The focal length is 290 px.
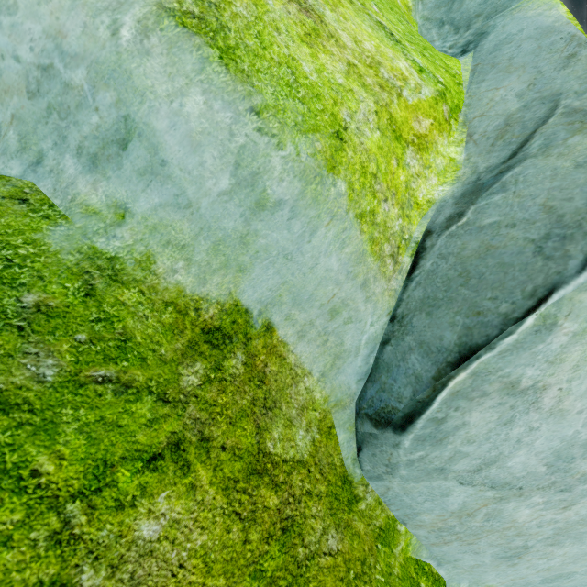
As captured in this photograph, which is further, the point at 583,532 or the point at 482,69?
the point at 482,69

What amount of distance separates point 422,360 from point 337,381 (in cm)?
47

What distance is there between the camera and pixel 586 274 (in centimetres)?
104

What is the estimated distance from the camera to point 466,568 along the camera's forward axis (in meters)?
1.62

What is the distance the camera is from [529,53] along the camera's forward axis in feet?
6.60

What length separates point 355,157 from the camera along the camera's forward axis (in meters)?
1.27

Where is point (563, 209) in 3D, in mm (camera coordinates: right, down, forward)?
(1127, -350, 1225)

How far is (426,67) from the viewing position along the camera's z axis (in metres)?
1.94

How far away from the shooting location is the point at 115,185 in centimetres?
104

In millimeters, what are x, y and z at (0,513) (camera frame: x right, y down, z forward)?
(-728, 546, 729)

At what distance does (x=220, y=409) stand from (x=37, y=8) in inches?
54.4

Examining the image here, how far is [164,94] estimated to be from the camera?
3.02 ft

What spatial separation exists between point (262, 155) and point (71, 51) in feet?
2.04

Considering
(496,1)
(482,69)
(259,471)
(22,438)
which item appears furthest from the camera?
(496,1)

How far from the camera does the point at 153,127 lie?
940 mm

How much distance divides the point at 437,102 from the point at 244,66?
54.5 inches

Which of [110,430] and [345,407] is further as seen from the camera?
[345,407]

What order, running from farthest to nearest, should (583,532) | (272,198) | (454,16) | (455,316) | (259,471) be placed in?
(454,16) → (583,532) → (455,316) → (259,471) → (272,198)

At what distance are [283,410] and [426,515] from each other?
3.06 feet

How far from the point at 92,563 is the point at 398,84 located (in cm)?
233

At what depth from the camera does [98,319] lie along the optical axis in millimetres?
966

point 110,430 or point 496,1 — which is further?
point 496,1

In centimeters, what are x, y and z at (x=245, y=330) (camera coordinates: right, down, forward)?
(-21, 17, 130)
